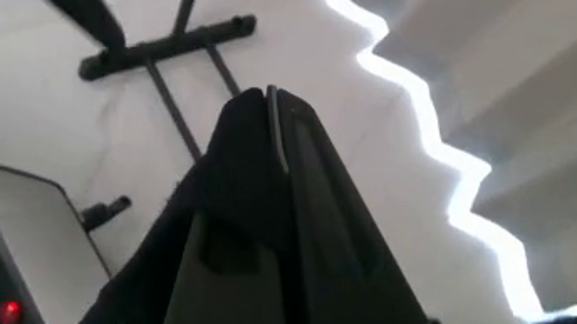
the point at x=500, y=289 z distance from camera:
118 centimeters
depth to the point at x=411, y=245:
115 centimeters
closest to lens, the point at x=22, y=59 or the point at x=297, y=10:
The point at x=22, y=59
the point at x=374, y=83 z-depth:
127 centimeters
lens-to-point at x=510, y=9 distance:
107 centimeters
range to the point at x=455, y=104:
124 centimeters
